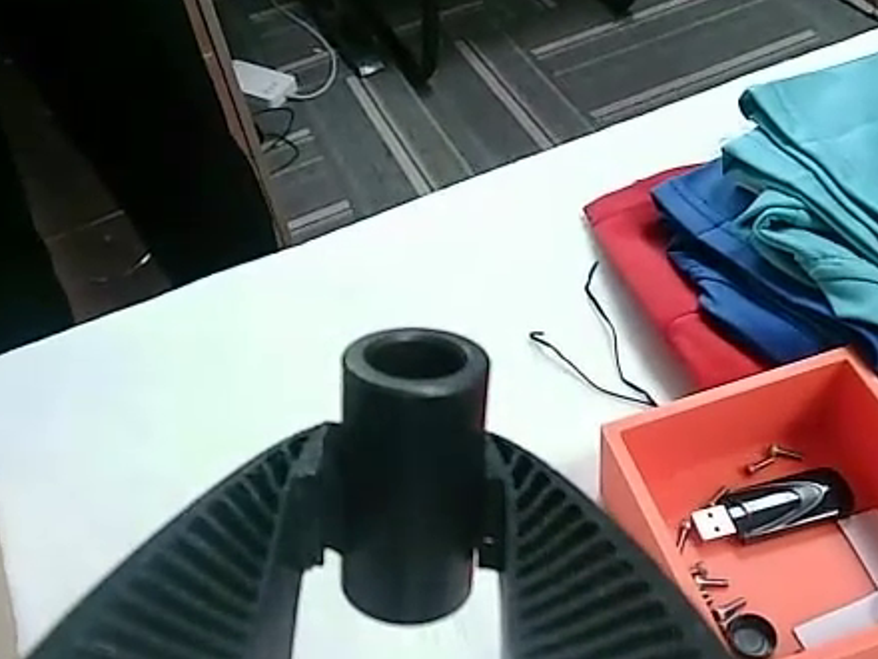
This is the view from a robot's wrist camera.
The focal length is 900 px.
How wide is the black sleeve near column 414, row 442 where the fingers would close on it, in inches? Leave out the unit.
0.8
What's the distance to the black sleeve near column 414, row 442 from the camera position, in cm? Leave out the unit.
12.0
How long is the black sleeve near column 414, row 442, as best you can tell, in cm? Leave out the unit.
4.4
